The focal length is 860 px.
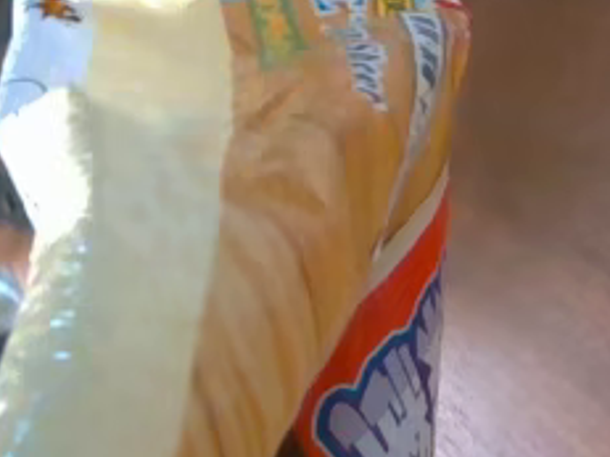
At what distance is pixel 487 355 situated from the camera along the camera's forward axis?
1.551ft

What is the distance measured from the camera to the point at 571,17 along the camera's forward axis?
48.2cm

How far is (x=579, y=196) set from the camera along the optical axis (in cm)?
45.3

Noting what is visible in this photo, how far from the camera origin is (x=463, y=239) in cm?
50.3

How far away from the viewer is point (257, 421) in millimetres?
80

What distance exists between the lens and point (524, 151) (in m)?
0.484

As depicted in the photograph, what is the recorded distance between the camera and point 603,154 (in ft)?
1.467

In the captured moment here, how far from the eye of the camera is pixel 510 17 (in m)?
0.515

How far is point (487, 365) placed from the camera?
47.1 centimetres
